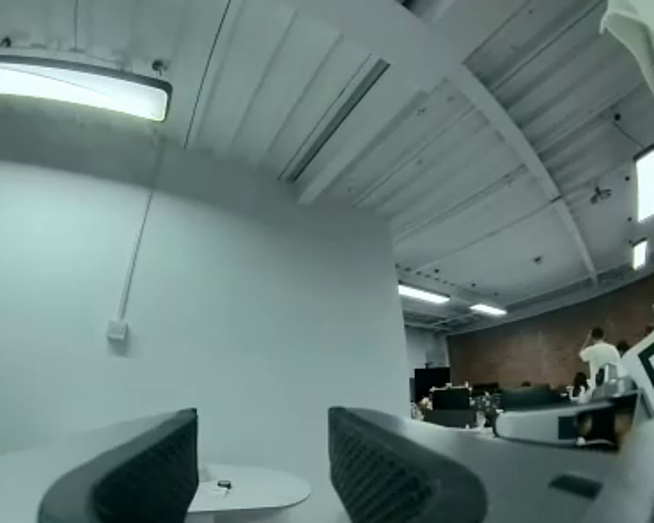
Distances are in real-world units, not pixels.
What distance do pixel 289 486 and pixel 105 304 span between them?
1163 mm

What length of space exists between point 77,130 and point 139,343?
1488mm

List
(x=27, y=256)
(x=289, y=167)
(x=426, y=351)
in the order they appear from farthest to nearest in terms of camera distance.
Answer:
(x=426, y=351)
(x=289, y=167)
(x=27, y=256)

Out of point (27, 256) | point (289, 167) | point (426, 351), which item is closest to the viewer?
point (27, 256)

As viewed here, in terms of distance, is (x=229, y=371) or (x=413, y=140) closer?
(x=229, y=371)

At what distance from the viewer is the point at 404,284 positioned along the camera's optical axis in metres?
3.207

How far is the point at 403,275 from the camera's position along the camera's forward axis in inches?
148.21

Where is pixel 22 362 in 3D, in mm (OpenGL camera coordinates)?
(-1316, -447, -654)

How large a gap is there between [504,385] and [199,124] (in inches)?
253.35

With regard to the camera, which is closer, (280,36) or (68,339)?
(68,339)

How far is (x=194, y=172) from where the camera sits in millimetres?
1580

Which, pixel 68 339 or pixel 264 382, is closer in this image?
pixel 68 339

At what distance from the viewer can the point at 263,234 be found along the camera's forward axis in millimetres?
1696

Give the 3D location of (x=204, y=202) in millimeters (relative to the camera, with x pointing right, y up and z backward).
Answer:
(-752, 379, -1537)

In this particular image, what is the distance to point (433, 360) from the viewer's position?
5598 mm

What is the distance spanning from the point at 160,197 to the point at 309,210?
107.4 centimetres

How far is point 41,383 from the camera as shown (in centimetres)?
68.2

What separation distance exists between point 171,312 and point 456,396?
3.630 metres

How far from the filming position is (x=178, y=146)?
1.583m

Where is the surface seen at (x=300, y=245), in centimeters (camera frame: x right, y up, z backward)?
(-18.0, 11.1, -184.2)

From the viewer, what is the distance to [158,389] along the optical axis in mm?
1002

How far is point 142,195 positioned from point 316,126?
1.163 meters

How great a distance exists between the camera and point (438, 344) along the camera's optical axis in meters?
5.899
